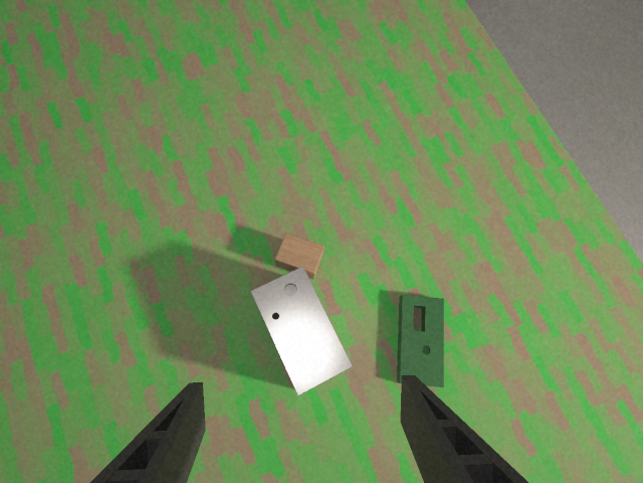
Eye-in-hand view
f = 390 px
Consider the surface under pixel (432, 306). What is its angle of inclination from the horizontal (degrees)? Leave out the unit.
0
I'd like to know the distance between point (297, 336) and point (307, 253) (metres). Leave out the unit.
0.091
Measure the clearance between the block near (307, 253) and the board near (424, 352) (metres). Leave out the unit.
0.091
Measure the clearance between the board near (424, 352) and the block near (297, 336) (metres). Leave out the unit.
0.053
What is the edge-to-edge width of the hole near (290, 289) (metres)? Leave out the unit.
0.011
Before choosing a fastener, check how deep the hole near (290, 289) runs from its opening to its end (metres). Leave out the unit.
0.007
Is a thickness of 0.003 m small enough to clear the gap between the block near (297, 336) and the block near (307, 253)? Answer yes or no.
yes
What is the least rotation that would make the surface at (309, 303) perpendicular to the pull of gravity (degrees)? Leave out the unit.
0
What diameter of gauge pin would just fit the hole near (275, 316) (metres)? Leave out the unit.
0.006
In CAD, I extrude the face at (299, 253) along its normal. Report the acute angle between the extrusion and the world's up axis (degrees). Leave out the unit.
0
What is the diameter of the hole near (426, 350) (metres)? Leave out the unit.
0.009
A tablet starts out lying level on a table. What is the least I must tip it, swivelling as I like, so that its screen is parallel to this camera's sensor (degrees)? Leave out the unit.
17
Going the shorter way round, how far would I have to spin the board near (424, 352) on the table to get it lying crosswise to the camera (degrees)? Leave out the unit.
85
